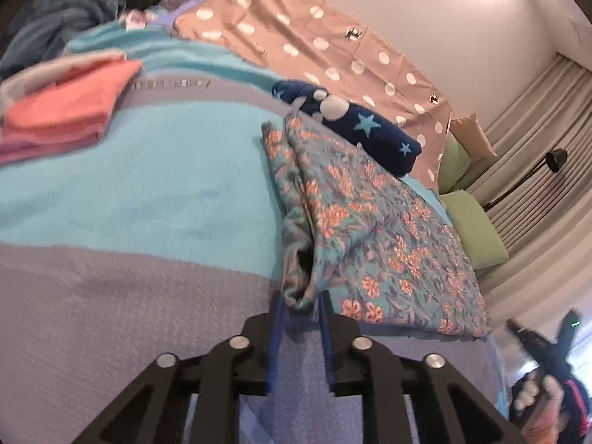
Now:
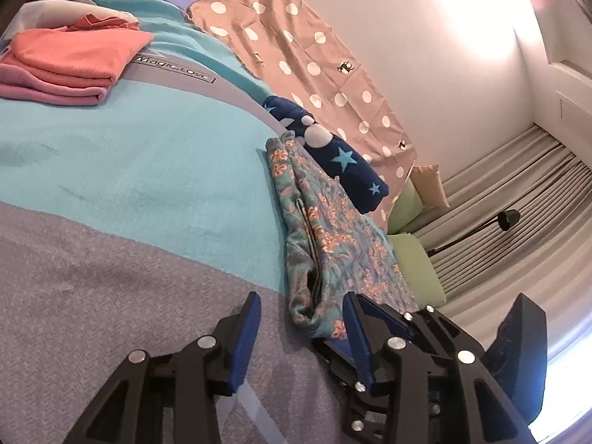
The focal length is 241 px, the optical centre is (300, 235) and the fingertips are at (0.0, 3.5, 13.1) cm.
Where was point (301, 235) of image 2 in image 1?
[297, 213]
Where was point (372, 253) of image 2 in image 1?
[408, 218]
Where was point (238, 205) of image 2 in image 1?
[228, 197]
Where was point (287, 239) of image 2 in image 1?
[285, 220]
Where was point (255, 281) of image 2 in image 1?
[243, 269]
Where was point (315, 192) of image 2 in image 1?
[321, 165]
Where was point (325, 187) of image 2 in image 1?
[341, 158]
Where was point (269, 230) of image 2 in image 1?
[264, 214]
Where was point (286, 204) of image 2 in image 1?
[280, 184]
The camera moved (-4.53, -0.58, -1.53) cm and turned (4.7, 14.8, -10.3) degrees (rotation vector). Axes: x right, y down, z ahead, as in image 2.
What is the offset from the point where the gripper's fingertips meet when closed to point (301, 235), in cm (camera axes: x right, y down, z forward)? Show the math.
In image 1: (297, 213)
Lens distortion: small
Corrected for the turn = (297, 213) rotated by (-4.7, -14.8, 10.3) degrees = (236, 226)
Disparity in x = 236 - 301 = -65 px
Pixels from centre = 236 - 300 = -64 px
Depth = (focal length * move right - pixels from centre * move ahead) / disparity = (241 * (-4.53) - (-64) * (-1.53)) / (-65) = (-1091.73 - 97.92) / (-65) = -1189.65 / (-65) = 18.3 cm
Right of the camera = (x - centre x) * depth / focal length = (301 - 300) * 18.3 / 241 = 0.1 cm
Down from the camera = (y - centre y) * depth / focal length = (235 - 235) * 18.3 / 241 = 0.0 cm
Offset = (right, down, depth) - fingertips = (0.1, 0.0, 18.3) - (0.0, 3.5, 13.1) = (0.1, -3.5, 5.2) cm
If I closed now, would that point be between the fingertips? no
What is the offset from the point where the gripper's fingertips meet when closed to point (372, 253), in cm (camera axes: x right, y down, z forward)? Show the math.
In image 1: (408, 218)
Lens distortion: too large to triangulate
Estimated depth ~ 37.1 cm
Right of the camera ~ 11.5 cm
Down from the camera ~ 2.8 cm
Offset = (right, down, depth) - fingertips = (11.5, 2.8, 37.1) - (0.0, 3.5, 13.1) = (11.5, -0.7, 24.0) cm
If I closed now, would that point be between the fingertips? no
